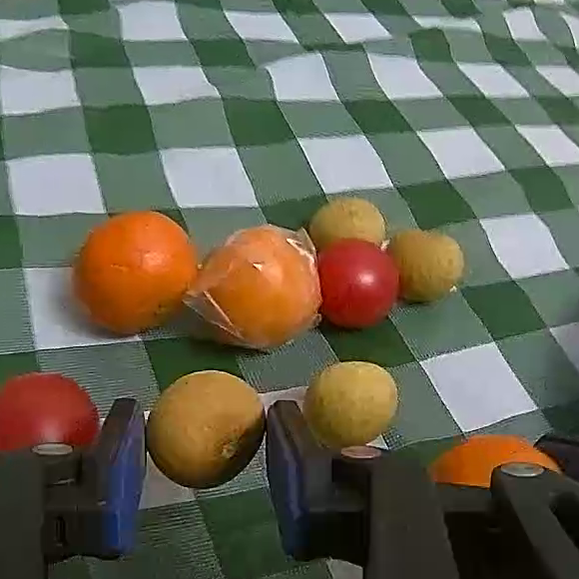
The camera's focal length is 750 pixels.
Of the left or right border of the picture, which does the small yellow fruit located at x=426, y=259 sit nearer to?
right
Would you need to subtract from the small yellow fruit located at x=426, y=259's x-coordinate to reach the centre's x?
yes
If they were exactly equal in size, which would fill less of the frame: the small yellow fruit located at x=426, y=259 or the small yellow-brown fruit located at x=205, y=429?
the small yellow fruit
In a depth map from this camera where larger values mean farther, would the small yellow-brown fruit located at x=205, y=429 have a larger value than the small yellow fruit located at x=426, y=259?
no
